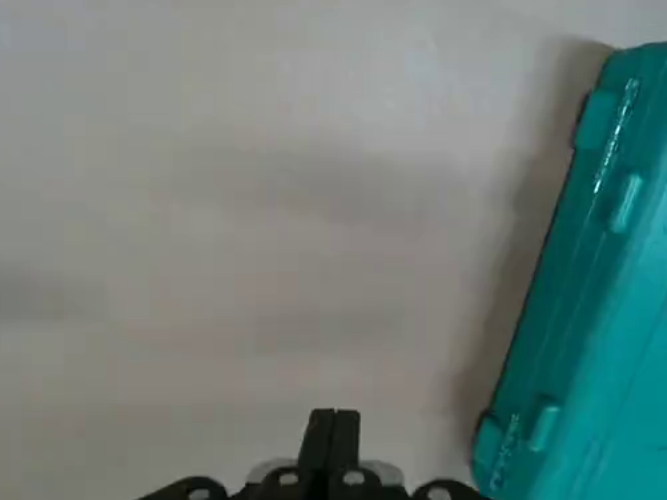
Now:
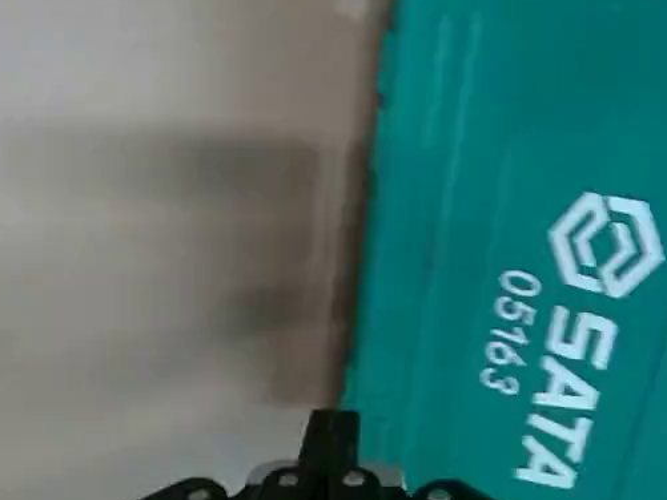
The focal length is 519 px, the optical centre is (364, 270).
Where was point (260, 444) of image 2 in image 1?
[403, 443]
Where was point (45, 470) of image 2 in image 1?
[238, 415]
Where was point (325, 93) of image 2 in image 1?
[521, 134]
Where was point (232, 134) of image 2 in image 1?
[434, 163]
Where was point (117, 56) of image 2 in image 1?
[358, 90]
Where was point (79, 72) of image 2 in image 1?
[328, 101]
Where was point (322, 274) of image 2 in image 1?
[488, 298]
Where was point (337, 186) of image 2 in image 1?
[517, 220]
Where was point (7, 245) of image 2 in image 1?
[251, 230]
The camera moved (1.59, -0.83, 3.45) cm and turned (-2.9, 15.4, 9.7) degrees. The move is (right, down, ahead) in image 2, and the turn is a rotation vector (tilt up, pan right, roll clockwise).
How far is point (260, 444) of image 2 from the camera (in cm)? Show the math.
Match in image 1: (403, 443)
Lens distortion: small
Without the rotation = (403, 443) rotated by (2.9, -15.4, -9.7) degrees = (290, 418)
Parallax in x = 290 − 260 = 30 px
Pixels from centre = 290 − 364 = -74 px
Depth = (focal length × move right − pixels from centre × move ahead) ÷ parallax = (519 × 1.59 − (-74) × 3.45) ÷ 30 = (825.21 − (-255.3)) ÷ 30 = 1080.51 ÷ 30 = 36.0 cm
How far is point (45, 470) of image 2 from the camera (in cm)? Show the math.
Match in image 1: (238, 415)
Lens distortion: small
Without the rotation = (238, 415) rotated by (2.9, -15.4, -9.7) degrees = (108, 434)
Parallax in x = 108 − 45 = 63 px
Pixels from centre = 108 − 364 = -256 px
Depth = (focal length × move right − pixels from centre × move ahead) ÷ parallax = (519 × 1.59 − (-256) × 3.45) ÷ 63 = (825.21 − (-883.2)) ÷ 63 = 1708.41 ÷ 63 = 27.1 cm
